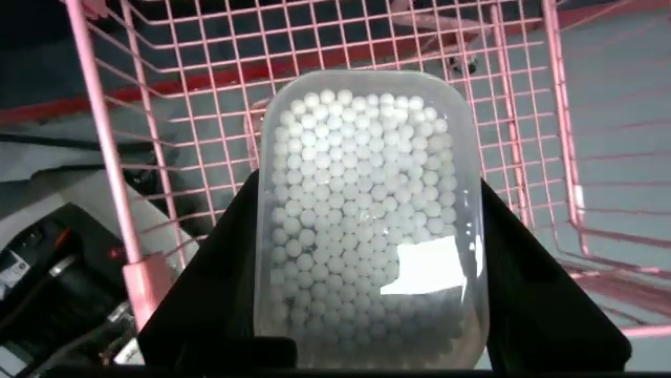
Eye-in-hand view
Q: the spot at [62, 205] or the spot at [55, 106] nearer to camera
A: The spot at [62, 205] is in front.
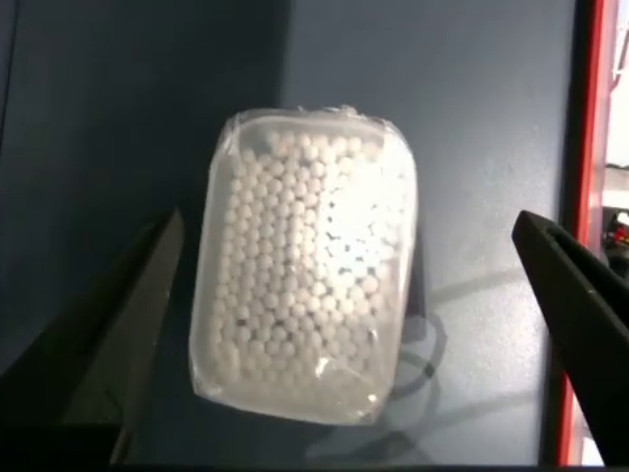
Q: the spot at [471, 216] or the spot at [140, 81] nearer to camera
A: The spot at [471, 216] is in front.
